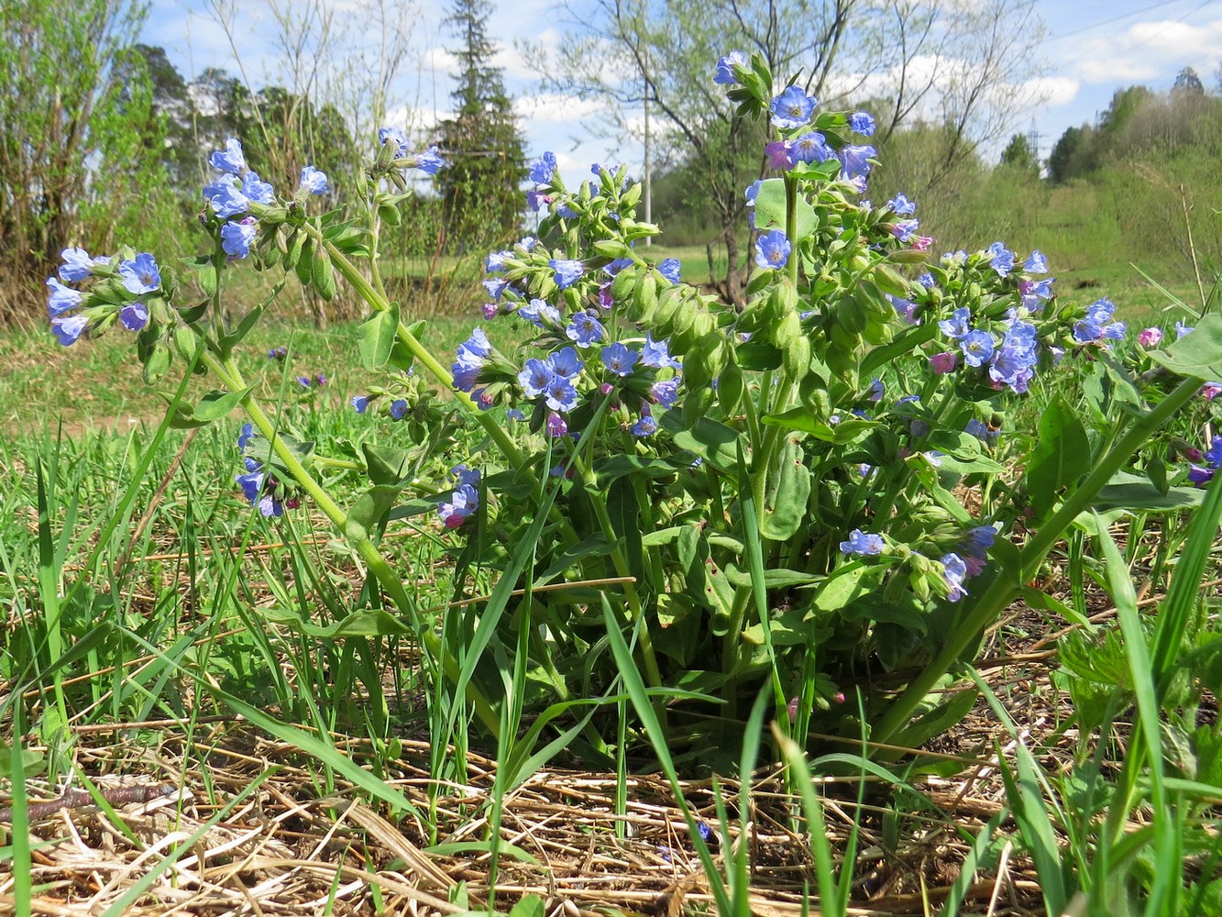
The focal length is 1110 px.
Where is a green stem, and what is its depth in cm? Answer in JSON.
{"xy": [353, 535], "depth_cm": 56.1}
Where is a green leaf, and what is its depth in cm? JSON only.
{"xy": [1056, 455], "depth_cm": 54.7}
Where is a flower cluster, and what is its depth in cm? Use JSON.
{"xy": [103, 295], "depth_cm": 55.6}
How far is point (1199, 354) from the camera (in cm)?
46.5
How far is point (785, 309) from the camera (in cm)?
52.3
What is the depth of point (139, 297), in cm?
55.8
